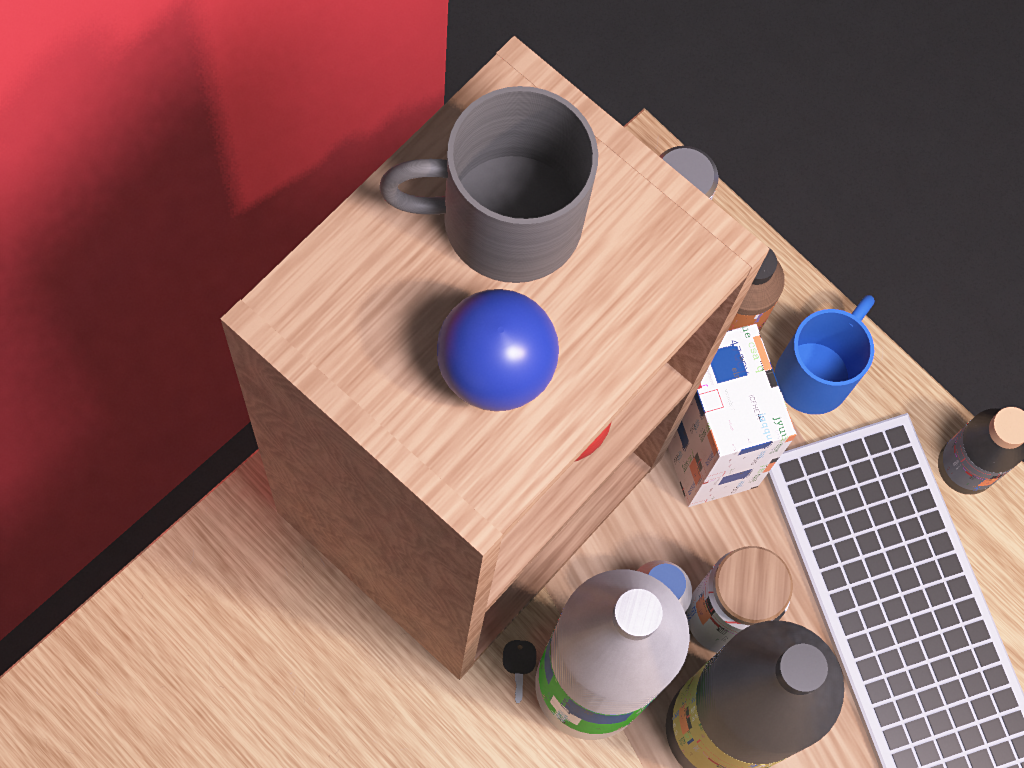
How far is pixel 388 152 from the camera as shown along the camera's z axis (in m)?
1.97

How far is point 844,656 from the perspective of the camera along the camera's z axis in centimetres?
141.6

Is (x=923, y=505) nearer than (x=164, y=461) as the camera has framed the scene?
Yes

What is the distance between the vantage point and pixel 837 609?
142.4cm

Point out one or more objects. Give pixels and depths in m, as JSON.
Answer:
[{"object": "jar", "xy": [739, 595], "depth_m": 1.304}, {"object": "mug", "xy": [827, 356], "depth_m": 1.504}]

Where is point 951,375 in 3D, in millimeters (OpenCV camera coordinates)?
(597, -12, 2410)

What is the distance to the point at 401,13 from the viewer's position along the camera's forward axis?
1.70 meters

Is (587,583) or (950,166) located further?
(950,166)

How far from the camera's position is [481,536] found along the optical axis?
3.184ft

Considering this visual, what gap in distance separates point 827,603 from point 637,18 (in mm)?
1326

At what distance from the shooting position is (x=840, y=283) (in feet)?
8.01

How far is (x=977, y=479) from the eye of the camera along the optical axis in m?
1.43

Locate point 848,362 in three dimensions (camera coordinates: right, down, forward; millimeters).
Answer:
(283, -18, 1492)

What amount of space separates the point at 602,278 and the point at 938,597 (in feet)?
1.82

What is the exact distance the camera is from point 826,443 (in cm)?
146.9

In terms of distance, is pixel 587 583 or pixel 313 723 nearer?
pixel 587 583

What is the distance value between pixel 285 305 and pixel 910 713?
66.8cm

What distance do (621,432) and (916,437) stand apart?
0.36 meters
